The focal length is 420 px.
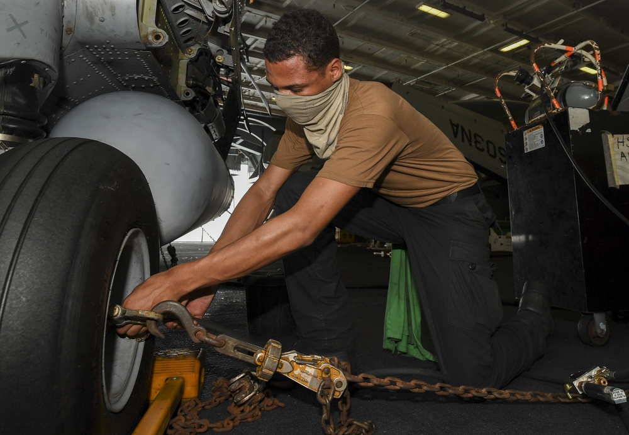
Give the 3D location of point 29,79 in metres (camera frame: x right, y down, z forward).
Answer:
(-0.71, -0.35, 1.06)

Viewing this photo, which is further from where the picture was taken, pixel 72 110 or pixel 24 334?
pixel 72 110

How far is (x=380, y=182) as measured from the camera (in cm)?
149

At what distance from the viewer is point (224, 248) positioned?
103 cm

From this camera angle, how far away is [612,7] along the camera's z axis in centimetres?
846

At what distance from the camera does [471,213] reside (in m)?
1.47

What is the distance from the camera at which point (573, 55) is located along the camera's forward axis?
2453 millimetres

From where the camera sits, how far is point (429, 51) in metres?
10.3

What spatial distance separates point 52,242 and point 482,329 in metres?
1.24

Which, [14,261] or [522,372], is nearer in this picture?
[14,261]

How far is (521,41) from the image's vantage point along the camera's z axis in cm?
943

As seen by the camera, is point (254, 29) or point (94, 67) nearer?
point (94, 67)

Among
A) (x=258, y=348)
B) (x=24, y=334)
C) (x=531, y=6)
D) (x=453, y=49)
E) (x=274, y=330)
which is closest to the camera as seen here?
(x=24, y=334)

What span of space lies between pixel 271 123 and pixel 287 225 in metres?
14.0

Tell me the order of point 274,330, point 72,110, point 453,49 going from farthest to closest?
point 453,49 → point 274,330 → point 72,110

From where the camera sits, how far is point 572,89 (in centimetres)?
225

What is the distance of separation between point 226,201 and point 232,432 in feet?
5.13

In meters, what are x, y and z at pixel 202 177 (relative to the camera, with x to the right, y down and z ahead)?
(-0.40, -0.14, 1.49)

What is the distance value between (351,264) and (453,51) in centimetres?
725

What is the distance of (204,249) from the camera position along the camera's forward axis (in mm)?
9180

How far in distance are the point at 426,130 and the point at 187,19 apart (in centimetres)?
118

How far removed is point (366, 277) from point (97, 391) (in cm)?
361

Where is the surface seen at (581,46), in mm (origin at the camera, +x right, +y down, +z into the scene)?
(1397, -892, 2211)
